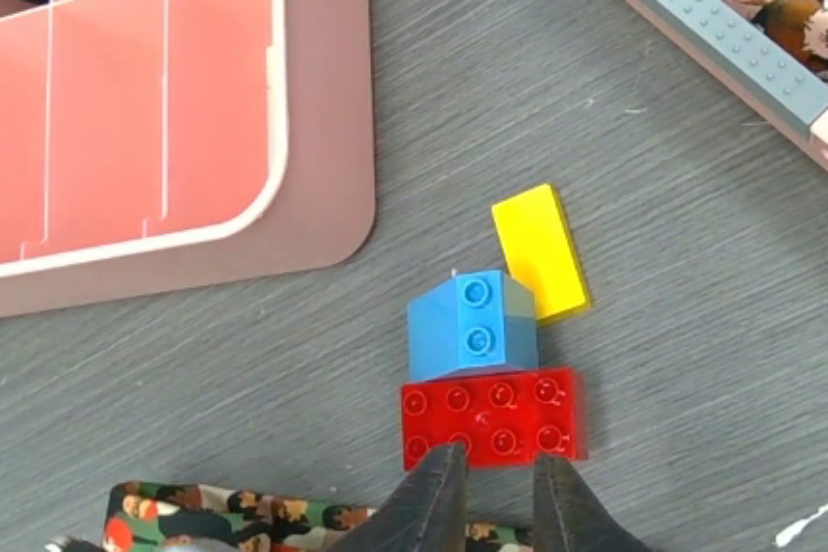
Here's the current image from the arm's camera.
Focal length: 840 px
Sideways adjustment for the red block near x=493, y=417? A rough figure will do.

3 mm to the left.

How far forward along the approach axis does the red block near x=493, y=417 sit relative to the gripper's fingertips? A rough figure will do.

91 mm.

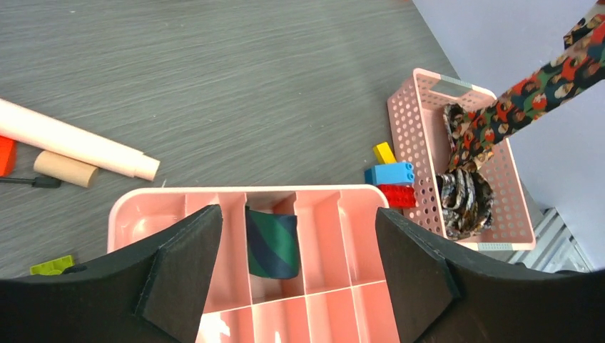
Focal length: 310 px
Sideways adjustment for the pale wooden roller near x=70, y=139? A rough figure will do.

236 mm to the left.

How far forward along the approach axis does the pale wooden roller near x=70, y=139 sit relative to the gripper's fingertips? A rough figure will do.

148 mm.

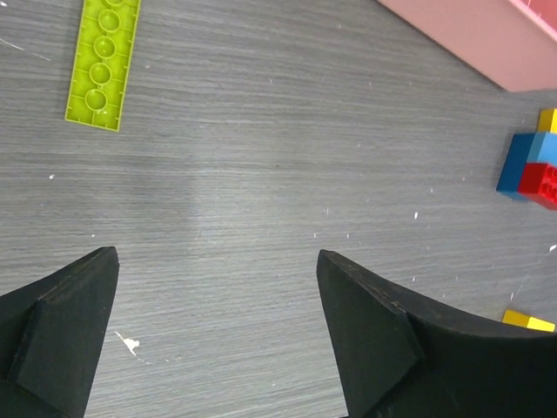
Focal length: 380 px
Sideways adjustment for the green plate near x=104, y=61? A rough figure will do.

70 mm to the left.

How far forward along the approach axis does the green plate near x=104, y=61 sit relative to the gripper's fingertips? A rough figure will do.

136 mm.

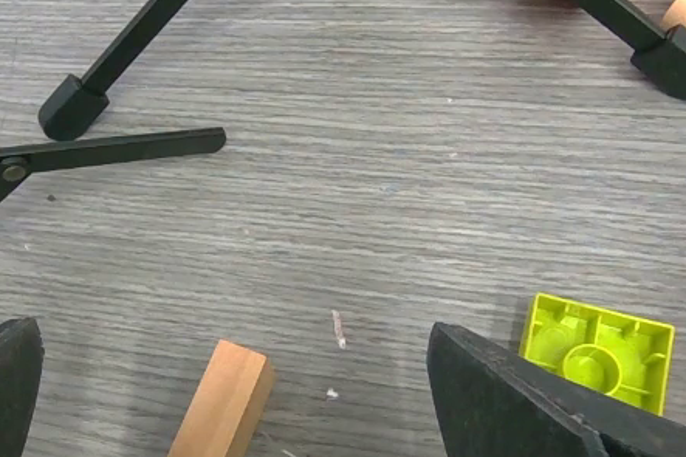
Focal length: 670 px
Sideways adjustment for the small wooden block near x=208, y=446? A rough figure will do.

5 mm to the left.

